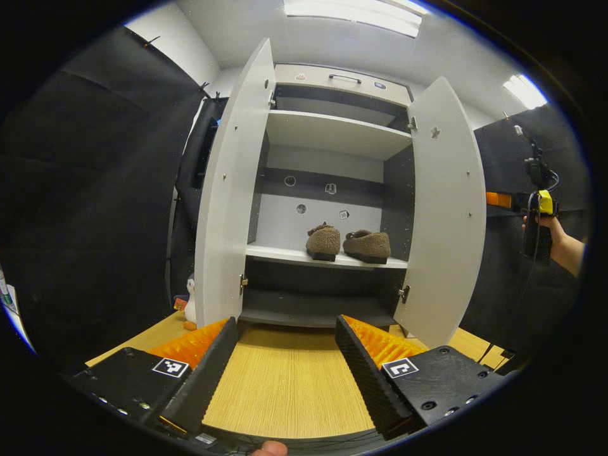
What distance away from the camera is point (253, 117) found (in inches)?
14.11

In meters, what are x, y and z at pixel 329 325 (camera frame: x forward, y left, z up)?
(0.479, -0.071, -0.294)

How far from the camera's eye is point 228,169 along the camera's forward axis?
0.944 ft

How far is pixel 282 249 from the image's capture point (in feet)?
1.936

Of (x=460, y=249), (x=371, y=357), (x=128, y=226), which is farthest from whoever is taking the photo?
(x=128, y=226)

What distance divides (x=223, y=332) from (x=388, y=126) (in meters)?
0.892

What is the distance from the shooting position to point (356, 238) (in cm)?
53.7

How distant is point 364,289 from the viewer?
0.766 metres

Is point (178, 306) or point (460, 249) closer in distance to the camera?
point (460, 249)

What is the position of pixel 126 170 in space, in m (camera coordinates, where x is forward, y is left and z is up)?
(0.579, 0.747, 0.286)

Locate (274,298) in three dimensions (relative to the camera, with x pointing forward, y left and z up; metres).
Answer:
(0.617, 0.093, -0.261)

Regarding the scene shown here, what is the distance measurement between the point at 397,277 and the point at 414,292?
0.111 m

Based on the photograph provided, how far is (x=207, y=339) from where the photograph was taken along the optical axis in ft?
0.319

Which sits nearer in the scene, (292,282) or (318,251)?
(318,251)

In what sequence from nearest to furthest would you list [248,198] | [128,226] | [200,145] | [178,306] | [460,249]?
1. [460,249]
2. [248,198]
3. [178,306]
4. [128,226]
5. [200,145]

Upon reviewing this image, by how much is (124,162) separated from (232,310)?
32.04 inches

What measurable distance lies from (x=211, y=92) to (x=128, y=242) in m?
1.287

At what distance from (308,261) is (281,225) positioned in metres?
0.311

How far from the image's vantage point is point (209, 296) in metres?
0.255

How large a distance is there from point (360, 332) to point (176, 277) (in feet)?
3.750

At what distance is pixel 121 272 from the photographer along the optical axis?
1.969 ft

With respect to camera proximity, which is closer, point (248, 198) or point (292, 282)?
point (248, 198)

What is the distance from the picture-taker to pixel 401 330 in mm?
615
